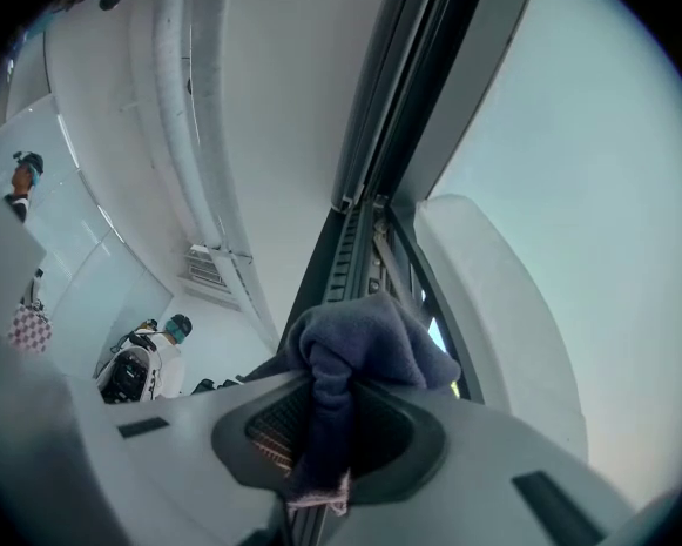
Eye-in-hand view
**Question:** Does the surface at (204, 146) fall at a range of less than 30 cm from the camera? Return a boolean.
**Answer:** False

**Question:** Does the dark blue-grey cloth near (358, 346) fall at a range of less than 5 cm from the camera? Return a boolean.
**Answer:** False

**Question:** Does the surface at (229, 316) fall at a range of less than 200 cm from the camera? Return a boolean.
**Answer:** False

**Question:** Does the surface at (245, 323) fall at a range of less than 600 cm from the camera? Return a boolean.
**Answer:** True

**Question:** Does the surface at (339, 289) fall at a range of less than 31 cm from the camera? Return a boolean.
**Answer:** True

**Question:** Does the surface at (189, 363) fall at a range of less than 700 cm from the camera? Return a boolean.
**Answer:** True

